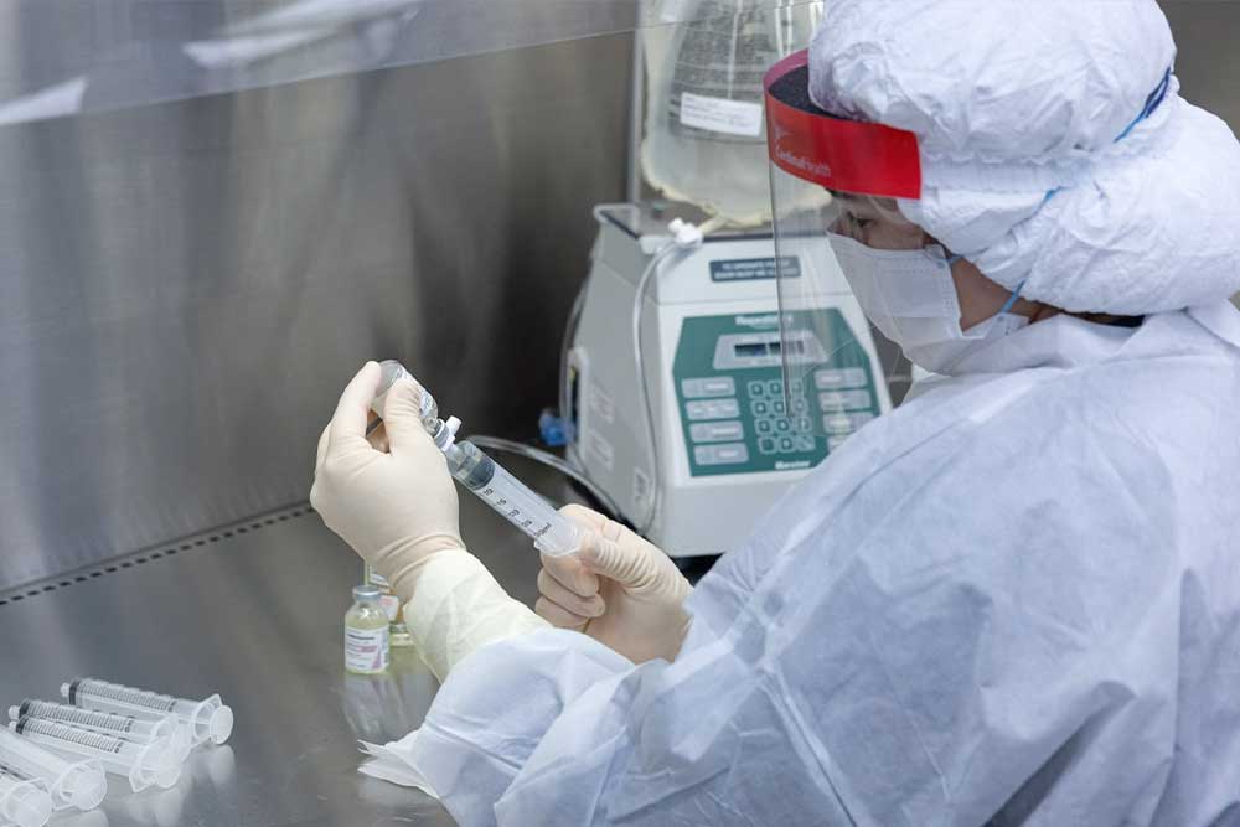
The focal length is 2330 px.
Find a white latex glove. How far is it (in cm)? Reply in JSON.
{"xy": [409, 523], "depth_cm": 156.6}
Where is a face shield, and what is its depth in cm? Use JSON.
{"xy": [835, 218], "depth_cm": 155.7}
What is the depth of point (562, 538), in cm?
164.6
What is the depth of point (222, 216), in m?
2.08
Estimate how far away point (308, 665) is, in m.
1.93
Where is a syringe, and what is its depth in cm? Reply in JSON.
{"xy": [487, 474], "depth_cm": 164.1}
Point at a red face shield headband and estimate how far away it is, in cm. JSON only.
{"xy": [835, 140], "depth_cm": 142.8}
